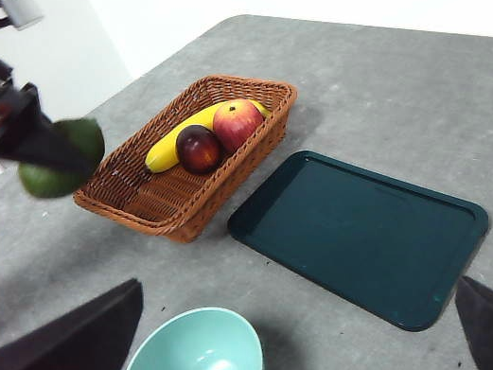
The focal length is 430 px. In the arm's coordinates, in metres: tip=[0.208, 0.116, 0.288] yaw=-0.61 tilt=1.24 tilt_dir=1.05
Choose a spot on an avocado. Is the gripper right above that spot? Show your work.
Avocado: at (50, 180)
Where the gripper would land: below the image
Offset right in the image ≈ -0.267 m
Offset up in the image ≈ 0.238 m
Image right, in the arm's axes = (cos(yaw), sin(yaw)) = (cos(-0.61), sin(-0.61)) = (0.820, -0.573)
Image up, in the arm's axes = (-sin(yaw), cos(yaw)) = (0.573, 0.820)
Move = offset right · image right + offset up · image up = -0.267 · (0.820, -0.573) + 0.238 · (0.573, 0.820) = (-0.083, 0.348) m
Target = tip + move = (0.208, 0.116) + (-0.083, 0.348) = (0.125, 0.464) m
Length of the move = √((-0.083)² + 0.348²) = 0.358 m
Lined up (within 0.02 m)? 0.358 ≥ 0.02, so no
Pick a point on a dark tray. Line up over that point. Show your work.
Dark tray: at (362, 237)
Where the gripper would land: below the image
Offset right in the image ≈ 0.006 m
Offset up in the image ≈ 0.250 m
Image right, in the arm's axes = (cos(yaw), sin(yaw)) = (cos(-0.61), sin(-0.61)) = (0.820, -0.573)
Image up, in the arm's axes = (-sin(yaw), cos(yaw)) = (0.573, 0.820)
Move = offset right · image right + offset up · image up = 0.006 · (0.820, -0.573) + 0.250 · (0.573, 0.820) = (0.148, 0.202) m
Target = tip + move = (0.208, 0.116) + (0.148, 0.202) = (0.356, 0.318) m
Length of the move = √(0.148² + 0.202²) = 0.250 m
Already lined up (within 0.02 m)? 0.250 ≥ 0.02, so no
